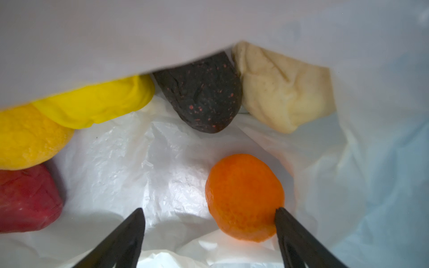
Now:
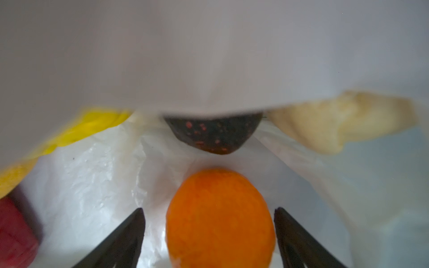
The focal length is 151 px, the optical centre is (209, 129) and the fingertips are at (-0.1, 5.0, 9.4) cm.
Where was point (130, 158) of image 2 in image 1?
[142, 138]
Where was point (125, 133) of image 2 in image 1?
[138, 120]
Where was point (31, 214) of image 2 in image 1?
[59, 180]
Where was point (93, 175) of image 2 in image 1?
[110, 152]
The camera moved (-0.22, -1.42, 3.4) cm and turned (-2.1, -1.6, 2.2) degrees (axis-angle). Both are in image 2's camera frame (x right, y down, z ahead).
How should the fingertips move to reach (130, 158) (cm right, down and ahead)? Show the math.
Match in image 1: (142, 138)
Lens distortion: small
Corrected for the turn = (142, 138) rotated by (2.1, 1.6, -2.2) degrees = (147, 135)
Disparity in y = 135 - 158 = -23 px
Pixels from centre = 135 - 129 = 6 px
Depth = (focal length * move down - pixels from centre * move ahead) / disparity = (151 * (-1.42) - 6 * 3.4) / (-23) = (-214.42 - 20.4) / (-23) = -234.82 / (-23) = 10.2 cm
Right of the camera ~ -5.3 cm
Down from the camera ~ 1.8 cm
Offset = (right, down, depth) - fingertips = (-5.3, 1.8, 10.2) - (-0.1, 5.0, 9.4) = (-5.2, -3.2, 0.8) cm
If I closed now, would that point be between the fingertips? no
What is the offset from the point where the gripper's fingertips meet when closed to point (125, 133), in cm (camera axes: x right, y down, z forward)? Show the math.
Match in image 1: (138, 120)
Lens distortion: small
Corrected for the turn = (138, 120) rotated by (2.1, 1.6, -2.2) degrees = (143, 117)
Disparity in x = 143 - 125 = 18 px
Pixels from centre = 143 - 209 = -66 px
Depth = (focal length * move right - pixels from centre * move ahead) / disparity = (151 * (-0.22) - (-66) * 3.4) / 18 = (-33.22 - (-224.4)) / 18 = 191.18 / 18 = 10.6 cm
Right of the camera = (x - centre x) * depth / focal length = (125 - 209) * 10.6 / 151 = -5.9 cm
Down from the camera = (y - centre y) * depth / focal length = (133 - 129) * 10.6 / 151 = 0.3 cm
Offset = (right, down, depth) - fingertips = (-5.9, 0.3, 10.6) - (-0.1, 5.0, 9.4) = (-5.8, -4.7, 1.2) cm
If I closed now, would that point be between the fingertips? no
